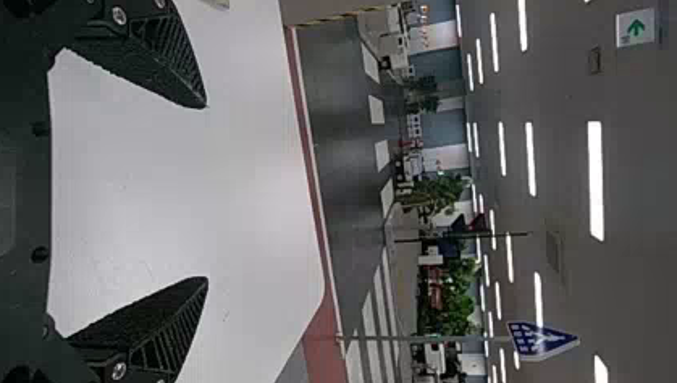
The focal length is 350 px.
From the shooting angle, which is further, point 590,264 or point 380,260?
point 380,260

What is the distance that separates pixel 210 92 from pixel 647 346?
13.838 ft

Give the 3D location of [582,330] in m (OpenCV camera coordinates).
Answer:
(3.204, 1.825, 4.509)

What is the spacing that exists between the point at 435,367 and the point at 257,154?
324.77 inches

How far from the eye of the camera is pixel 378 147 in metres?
7.367

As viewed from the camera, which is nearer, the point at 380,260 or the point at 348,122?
the point at 348,122

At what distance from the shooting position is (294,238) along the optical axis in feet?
1.972

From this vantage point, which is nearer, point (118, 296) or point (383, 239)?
point (118, 296)

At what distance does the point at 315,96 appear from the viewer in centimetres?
352.0

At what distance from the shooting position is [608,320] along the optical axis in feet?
12.320

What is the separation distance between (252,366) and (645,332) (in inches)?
158.13

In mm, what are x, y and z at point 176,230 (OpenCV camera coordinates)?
(-157, 38, 343)

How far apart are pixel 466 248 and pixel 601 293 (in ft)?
28.143

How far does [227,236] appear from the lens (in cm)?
41.8

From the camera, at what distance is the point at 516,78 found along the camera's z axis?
647.2 cm

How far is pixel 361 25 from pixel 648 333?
5.946 m

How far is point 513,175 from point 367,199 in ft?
12.848

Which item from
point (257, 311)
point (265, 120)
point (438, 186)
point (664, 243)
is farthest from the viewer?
point (438, 186)

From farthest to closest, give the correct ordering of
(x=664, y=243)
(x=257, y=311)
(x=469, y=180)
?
(x=469, y=180), (x=664, y=243), (x=257, y=311)

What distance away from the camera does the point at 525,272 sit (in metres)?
7.204

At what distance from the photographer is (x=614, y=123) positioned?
3193 mm

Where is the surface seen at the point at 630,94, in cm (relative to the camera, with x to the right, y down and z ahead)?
(247.3, -82.0, 289.2)

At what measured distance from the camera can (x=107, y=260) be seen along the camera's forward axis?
0.270 meters
